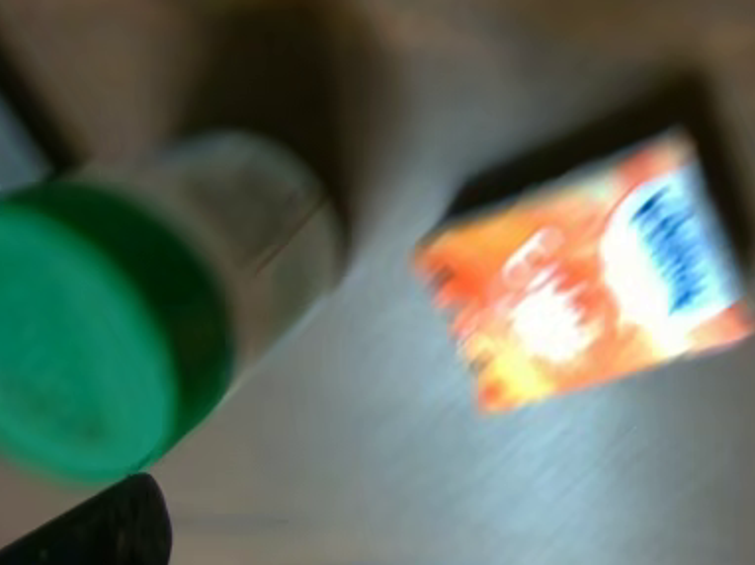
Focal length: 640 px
### Tell me which way, left or right, the TCP should go for the orange-red snack packet at 586,281.
Right.

### in gripper frame, up/down to the orange-red snack packet at 586,281?
Up 0.5cm.

### how far forward along the gripper's axis is the orange-red snack packet at 586,281 relative to the finger tips
Approx. 7.3cm.

